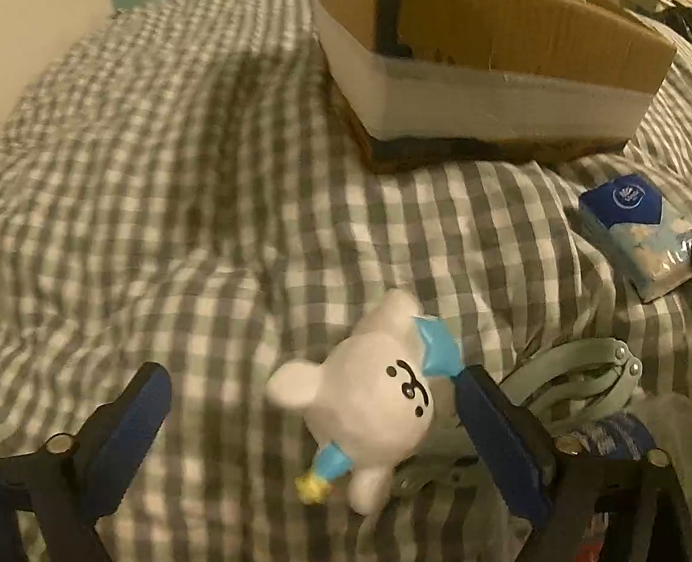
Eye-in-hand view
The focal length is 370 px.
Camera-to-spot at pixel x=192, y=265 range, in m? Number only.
0.19

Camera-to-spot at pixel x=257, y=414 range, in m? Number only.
0.15

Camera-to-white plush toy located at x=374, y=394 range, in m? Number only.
0.10

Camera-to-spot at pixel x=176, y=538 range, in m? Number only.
0.13

